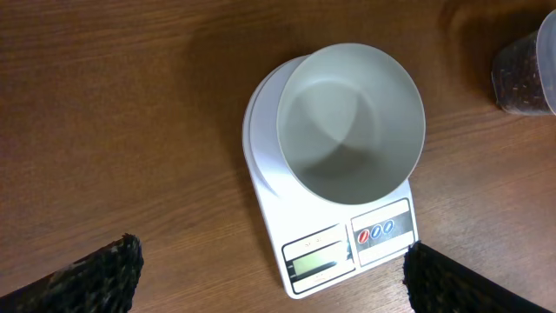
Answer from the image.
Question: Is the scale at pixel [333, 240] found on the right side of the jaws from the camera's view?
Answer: yes

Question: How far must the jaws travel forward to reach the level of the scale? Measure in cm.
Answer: 14.2 cm

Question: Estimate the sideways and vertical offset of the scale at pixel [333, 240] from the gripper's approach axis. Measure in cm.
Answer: right 5.4 cm, then down 12.3 cm

